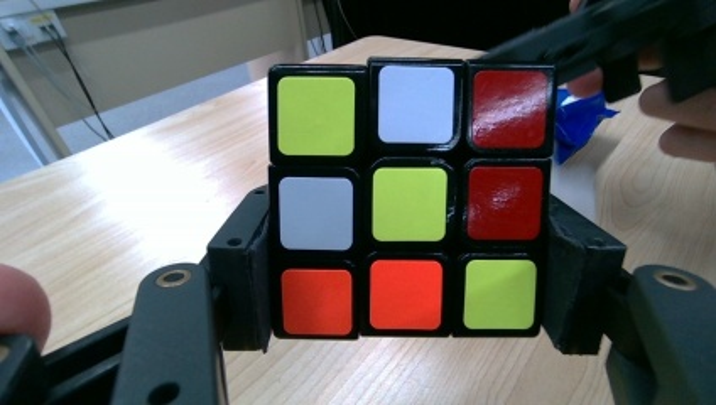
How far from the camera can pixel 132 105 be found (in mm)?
1414

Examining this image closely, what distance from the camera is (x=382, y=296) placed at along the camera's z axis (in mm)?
83

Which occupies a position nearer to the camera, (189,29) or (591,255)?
(591,255)

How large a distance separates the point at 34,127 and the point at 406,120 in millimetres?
1655

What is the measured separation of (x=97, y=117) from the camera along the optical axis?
1.31m

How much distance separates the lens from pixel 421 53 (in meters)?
0.56

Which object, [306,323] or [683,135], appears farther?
[683,135]

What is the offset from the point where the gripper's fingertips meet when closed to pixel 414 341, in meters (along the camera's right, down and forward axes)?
(0.020, 0.071, 0.082)

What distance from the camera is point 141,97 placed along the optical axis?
1424 mm

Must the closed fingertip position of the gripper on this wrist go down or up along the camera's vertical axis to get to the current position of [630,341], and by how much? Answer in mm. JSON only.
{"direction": "down", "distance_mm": 23}

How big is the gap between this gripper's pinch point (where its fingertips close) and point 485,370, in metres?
0.12

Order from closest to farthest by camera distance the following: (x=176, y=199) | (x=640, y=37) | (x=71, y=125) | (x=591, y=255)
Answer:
(x=591, y=255) → (x=640, y=37) → (x=176, y=199) → (x=71, y=125)

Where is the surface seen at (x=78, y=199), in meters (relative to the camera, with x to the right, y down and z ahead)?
(-0.249, -0.003, 0.324)

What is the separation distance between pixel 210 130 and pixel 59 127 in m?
1.23

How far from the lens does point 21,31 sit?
3.610ft

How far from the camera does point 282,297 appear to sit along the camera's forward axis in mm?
84

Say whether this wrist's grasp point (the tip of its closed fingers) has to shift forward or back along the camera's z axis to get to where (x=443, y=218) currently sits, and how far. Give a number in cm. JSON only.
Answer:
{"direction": "back", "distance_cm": 3.1}

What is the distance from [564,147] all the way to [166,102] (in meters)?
1.60

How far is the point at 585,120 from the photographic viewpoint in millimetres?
299

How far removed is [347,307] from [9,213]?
0.38 metres

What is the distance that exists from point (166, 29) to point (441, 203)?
5.480 feet

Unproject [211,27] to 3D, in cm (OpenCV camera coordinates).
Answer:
(-61.7, -74.2, 154.3)

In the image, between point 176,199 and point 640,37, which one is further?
point 176,199

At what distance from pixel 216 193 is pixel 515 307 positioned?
11.12 inches

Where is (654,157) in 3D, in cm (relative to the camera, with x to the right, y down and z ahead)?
(24.9, -3.8, 30.5)

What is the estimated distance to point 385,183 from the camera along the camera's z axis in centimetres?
7.9

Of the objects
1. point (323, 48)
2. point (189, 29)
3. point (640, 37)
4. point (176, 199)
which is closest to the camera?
point (640, 37)
